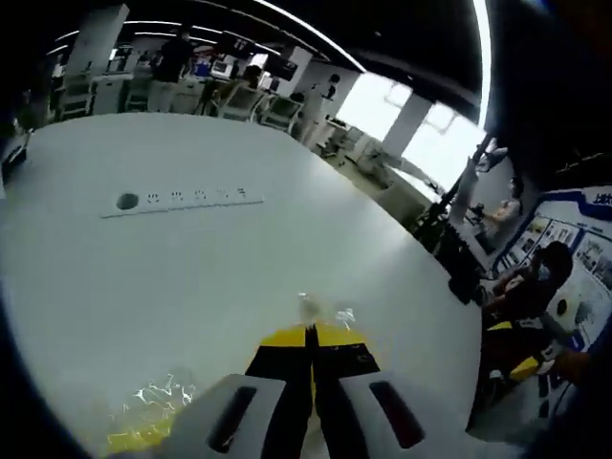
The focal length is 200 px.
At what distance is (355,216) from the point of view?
1.680 feet

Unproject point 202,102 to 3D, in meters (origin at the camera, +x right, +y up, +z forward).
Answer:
(-1.618, 1.900, 2.266)

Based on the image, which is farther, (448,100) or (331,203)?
(448,100)

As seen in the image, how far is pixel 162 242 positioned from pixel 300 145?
30.94 inches

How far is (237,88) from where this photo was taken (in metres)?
1.72

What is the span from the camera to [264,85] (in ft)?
9.09

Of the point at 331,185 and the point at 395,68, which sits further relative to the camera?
the point at 395,68

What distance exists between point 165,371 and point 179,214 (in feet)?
0.70

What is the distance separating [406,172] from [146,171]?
4693mm

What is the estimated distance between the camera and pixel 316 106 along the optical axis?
9.522ft

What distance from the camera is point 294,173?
0.56m

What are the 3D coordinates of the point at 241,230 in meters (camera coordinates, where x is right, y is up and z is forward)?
(-0.102, -0.002, 0.289)

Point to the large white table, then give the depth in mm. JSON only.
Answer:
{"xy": [191, 277], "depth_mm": 194}

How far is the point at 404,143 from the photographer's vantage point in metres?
4.09

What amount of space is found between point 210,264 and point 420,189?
2.19m

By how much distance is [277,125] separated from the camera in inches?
109.09

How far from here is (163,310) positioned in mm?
149

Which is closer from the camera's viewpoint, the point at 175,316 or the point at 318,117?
the point at 175,316
